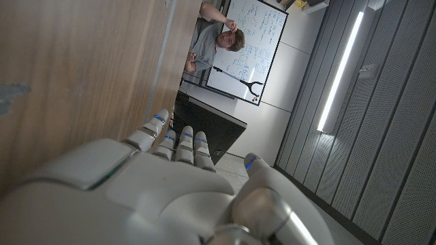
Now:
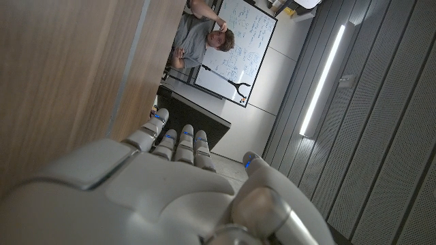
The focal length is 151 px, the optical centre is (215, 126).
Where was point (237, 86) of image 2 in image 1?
[249, 85]
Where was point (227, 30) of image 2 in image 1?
[237, 30]
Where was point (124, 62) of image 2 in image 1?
[152, 76]
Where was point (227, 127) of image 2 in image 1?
[242, 127]
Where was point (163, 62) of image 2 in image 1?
[181, 69]
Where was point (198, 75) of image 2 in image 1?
[210, 77]
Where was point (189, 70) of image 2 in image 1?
[201, 72]
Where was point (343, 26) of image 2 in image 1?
[361, 12]
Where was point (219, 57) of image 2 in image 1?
[230, 57]
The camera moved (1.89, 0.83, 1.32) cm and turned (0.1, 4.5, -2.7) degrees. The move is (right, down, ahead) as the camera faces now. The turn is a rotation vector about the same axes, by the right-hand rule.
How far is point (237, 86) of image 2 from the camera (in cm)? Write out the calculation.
Match in image 1: (249, 85)
Lens distortion: small
With the camera's turn undone = (249, 85) rotated by (-0.1, -4.5, 2.7) degrees = (239, 87)
Parallax in x = 239 - 237 = 2 px, too small to triangulate
Depth by eye ~ 215.4 cm
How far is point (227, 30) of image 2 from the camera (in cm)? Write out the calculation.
Match in image 1: (237, 30)
Lens distortion: small, but non-square pixels can throw off triangulation
Depth by eye ~ 157.1 cm
